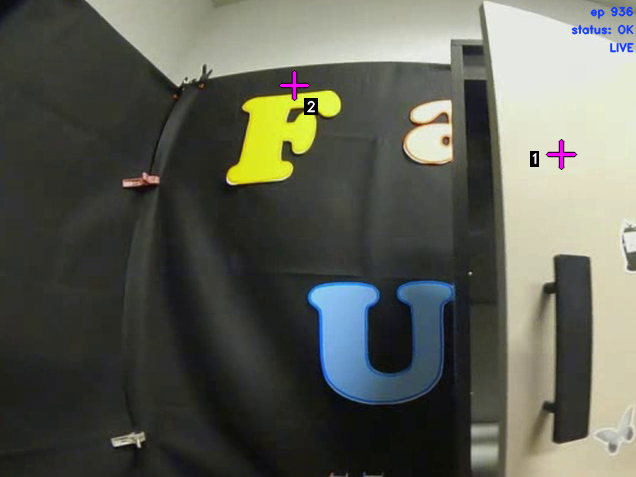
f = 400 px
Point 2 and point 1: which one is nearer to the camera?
point 1
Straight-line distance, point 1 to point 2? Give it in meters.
0.949
